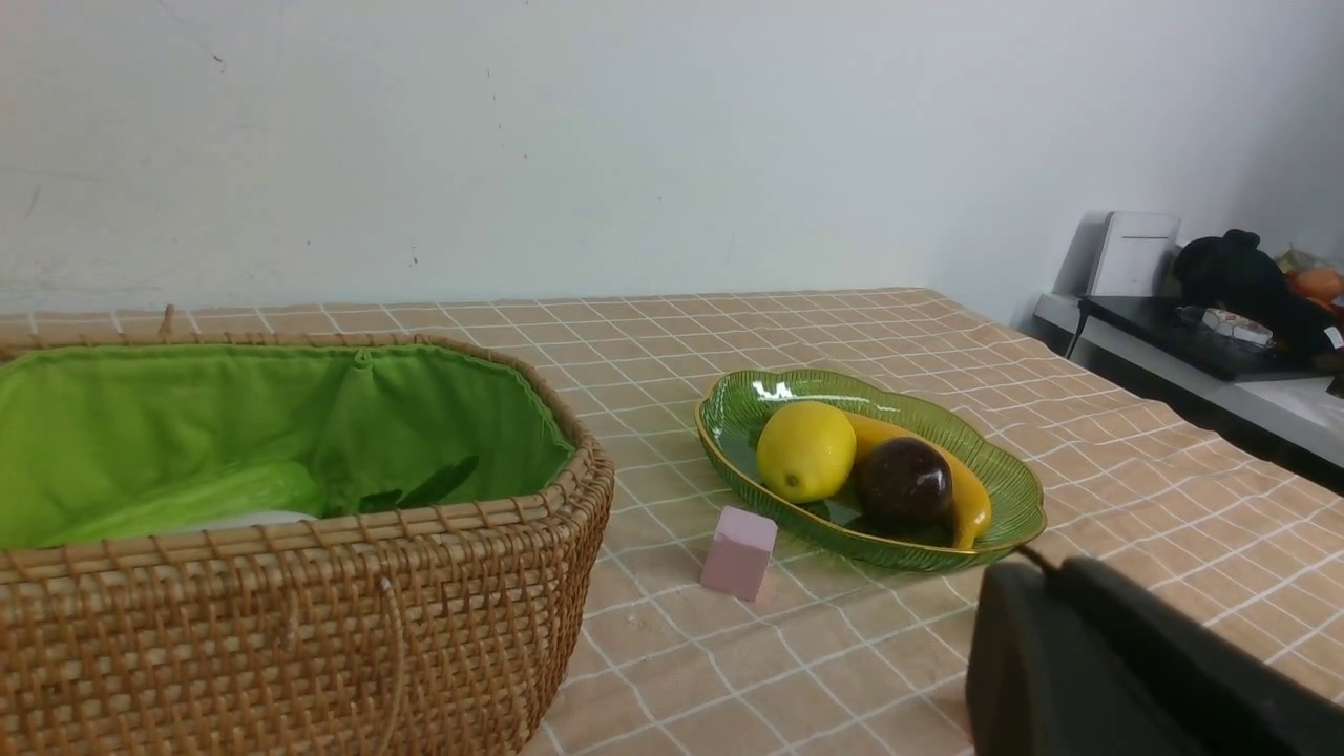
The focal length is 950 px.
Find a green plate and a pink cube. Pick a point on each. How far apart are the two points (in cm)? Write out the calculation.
Green plate: pixel (749, 392), depth ≈ 70.4 cm
Pink cube: pixel (743, 533), depth ≈ 51.9 cm
Offset in the image plane ≈ 7.9 cm
Depth offset = 70.4 − 51.9 = 18.5 cm
Total distance = √(offset in the image plane² + depth offset²) = √(7.9² + 18.5²) = 20.1 cm
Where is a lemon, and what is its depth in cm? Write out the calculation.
Pixel: (804, 447)
Edges: (757, 452), (855, 452)
Size in pixels = 855 − 757 = 98 px
Real size ≈ 6.3 cm
Distance from the camera = focal length × real size ÷ size in pixels = 950 × 6.3 ÷ 98 = 61.1 cm
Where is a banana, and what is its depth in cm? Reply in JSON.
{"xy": [875, 432], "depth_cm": 64.4}
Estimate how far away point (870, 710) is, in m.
0.474
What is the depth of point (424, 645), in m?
0.334
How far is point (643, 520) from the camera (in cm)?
57.0
